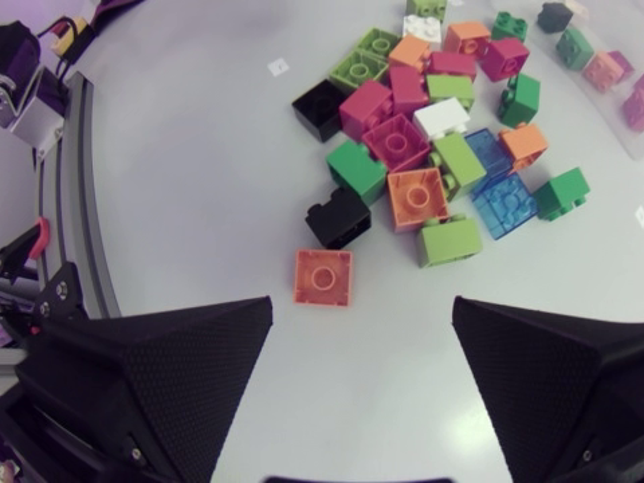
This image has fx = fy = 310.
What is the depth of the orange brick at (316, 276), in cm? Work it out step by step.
Real size ≈ 3.2 cm
Edges: (294, 275), (350, 279)
Size in the image = √((350 − 294)² + (279 − 275)²) = 56 px
Distance from the camera = focal length × real size / size in the image = 310 × 3.2 / 56 = 17.7 cm
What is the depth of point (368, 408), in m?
0.17
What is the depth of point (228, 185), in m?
0.20
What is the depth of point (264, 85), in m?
0.23
